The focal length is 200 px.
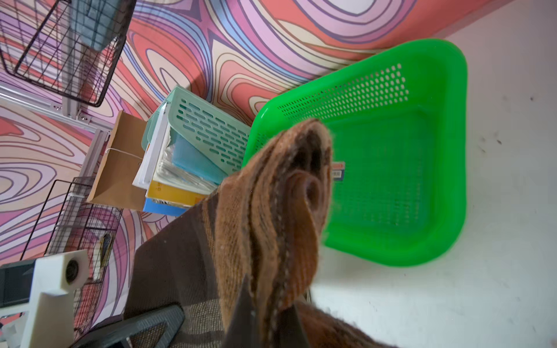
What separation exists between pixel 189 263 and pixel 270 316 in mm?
148

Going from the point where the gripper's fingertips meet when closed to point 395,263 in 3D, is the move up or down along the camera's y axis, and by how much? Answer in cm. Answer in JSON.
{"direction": "down", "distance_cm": 3.9}

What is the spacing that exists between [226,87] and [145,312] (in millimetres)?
463

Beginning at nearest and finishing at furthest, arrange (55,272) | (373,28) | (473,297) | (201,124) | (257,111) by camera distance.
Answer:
(55,272), (473,297), (373,28), (201,124), (257,111)

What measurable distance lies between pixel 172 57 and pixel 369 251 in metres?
0.521

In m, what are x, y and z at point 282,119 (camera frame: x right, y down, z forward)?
(0.030, -0.126, 0.483)

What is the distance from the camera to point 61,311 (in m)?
0.177

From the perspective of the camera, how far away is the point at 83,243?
569 mm

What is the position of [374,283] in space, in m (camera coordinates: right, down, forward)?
(0.160, 0.155, 0.296)

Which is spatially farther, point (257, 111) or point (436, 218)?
point (257, 111)

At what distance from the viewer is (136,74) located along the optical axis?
1.614 feet

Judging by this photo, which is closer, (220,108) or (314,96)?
(314,96)

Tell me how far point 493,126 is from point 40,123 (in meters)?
0.990

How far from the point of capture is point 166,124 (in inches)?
15.93

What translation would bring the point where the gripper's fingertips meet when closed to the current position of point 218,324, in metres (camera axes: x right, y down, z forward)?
(-0.046, 0.075, 0.079)

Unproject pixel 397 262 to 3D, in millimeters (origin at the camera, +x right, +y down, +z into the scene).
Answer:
(137, 89, 208)

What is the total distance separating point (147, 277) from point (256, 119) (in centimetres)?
37.8

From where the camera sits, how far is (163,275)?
0.194 m

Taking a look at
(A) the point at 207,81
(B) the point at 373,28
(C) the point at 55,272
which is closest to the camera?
(C) the point at 55,272

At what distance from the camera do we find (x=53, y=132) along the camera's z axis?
0.567m

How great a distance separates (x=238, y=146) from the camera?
502mm

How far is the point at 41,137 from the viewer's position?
549mm

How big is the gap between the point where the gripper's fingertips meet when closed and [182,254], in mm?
127

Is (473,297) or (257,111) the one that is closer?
(473,297)

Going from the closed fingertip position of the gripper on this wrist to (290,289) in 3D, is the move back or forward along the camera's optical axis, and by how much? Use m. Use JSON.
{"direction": "back", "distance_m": 0.025}

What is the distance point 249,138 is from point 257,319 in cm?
44.5

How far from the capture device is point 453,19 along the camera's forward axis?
1.085 feet
